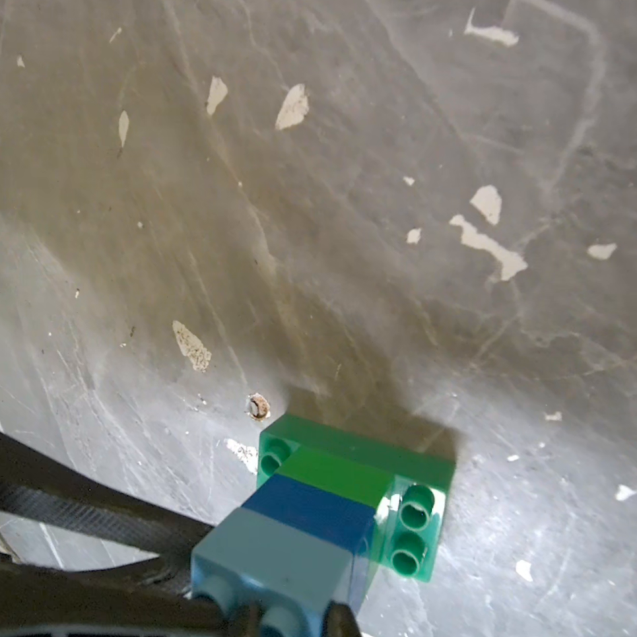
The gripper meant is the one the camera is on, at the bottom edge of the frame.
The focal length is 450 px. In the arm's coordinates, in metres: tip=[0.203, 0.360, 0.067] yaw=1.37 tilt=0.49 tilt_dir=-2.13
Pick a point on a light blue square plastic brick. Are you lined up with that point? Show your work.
Light blue square plastic brick: at (254, 561)
Spot straight below the gripper: (287, 630)
Gap right in the image: about -0.007 m
Gap up in the image: about 0.014 m
Image right, in the arm's axes = (cos(yaw), sin(yaw)) = (cos(1.37), sin(1.37)) = (0.199, 0.980)
Image up, in the arm's axes = (-sin(yaw), cos(yaw)) = (-0.980, 0.199)
Move = gap right * image right + gap up * image up = -0.007 * (0.199, 0.980) + 0.014 * (-0.980, 0.199) = (-0.015, -0.004) m
New position = tip + move = (0.203, 0.360) + (-0.015, -0.004) = (0.188, 0.356) m
Length of the move = sqrt((-0.015)^2 + (-0.004)^2) = 0.016 m
Lined up (within 0.02 m)? 0.016 < 0.02, so yes
